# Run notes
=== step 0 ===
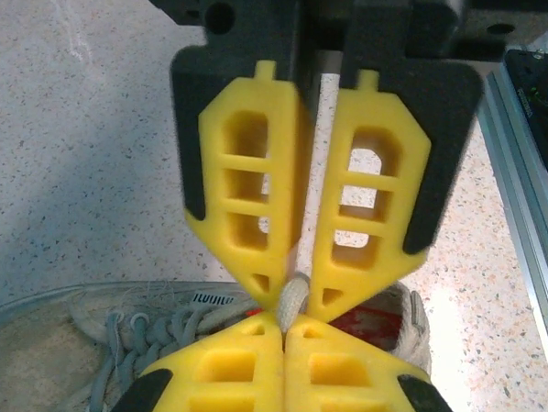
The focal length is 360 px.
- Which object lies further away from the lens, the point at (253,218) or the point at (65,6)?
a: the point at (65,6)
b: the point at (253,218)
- a
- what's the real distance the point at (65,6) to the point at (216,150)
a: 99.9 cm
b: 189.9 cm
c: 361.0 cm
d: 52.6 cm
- d
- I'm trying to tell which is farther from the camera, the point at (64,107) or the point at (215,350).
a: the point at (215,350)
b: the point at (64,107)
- b
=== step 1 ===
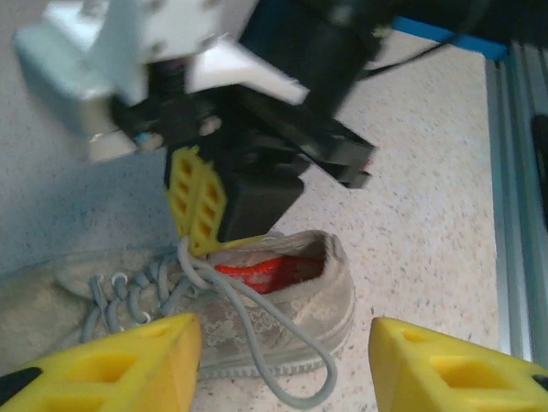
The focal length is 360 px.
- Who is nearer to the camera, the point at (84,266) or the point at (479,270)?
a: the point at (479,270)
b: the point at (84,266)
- b
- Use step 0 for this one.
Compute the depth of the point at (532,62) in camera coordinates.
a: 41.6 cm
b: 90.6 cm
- a
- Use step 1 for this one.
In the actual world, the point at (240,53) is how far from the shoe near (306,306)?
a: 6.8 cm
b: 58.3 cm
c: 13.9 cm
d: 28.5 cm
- c
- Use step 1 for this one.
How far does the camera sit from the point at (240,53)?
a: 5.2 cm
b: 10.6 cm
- b
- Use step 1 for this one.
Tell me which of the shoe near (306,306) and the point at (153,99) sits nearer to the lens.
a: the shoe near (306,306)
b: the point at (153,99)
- b
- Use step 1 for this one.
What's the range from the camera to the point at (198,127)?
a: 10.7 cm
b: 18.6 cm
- a
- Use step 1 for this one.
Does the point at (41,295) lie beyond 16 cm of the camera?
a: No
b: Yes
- b
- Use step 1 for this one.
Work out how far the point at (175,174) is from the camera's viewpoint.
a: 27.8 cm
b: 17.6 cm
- b
